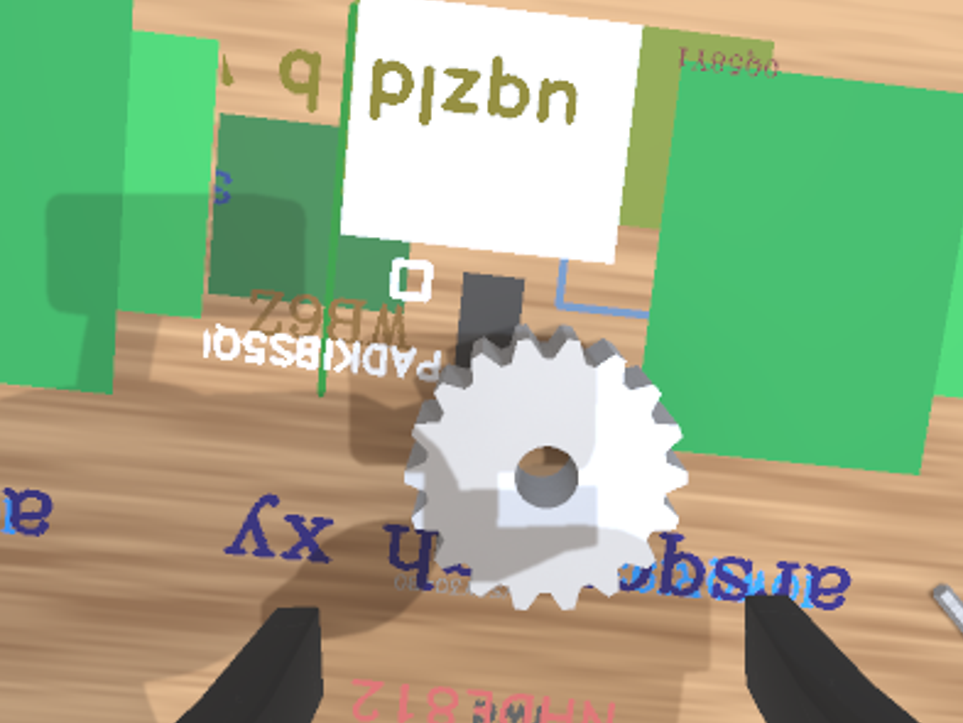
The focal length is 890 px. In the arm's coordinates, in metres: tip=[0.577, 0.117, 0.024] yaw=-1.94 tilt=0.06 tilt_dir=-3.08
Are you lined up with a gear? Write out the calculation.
Gear: at (564, 506)
Spot straight below the gripper: (518, 461)
Offset right in the picture ≈ 0.010 m
Offset up in the picture ≈ -0.004 m
Picture right, in the arm's axes = (cos(yaw), sin(yaw)) = (cos(-1.94), sin(-1.94)) = (-0.361, -0.933)
Picture up, in the arm's axes = (-sin(yaw), cos(yaw)) = (0.933, -0.361)
Move = offset right * picture right + offset up * picture up = 0.010 * (-0.361, -0.933) + (-0.004) * (0.933, -0.361) = (-0.007, -0.008) m
Goal = tip + move = (0.577, 0.117) + (-0.007, -0.008) = (0.570, 0.109) m
Length of the move = sqrt((-0.007)^2 + (-0.008)^2) = 0.011 m
Lined up (within 0.02 m)? 0.011 < 0.02, so yes
